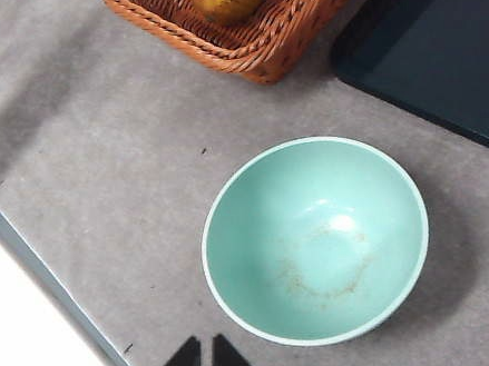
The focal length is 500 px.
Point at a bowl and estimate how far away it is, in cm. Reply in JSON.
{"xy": [314, 238], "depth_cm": 32.2}
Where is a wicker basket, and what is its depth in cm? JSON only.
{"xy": [260, 49], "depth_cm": 32.4}
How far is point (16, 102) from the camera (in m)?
0.506
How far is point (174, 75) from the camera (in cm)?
43.1
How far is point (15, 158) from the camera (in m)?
0.473
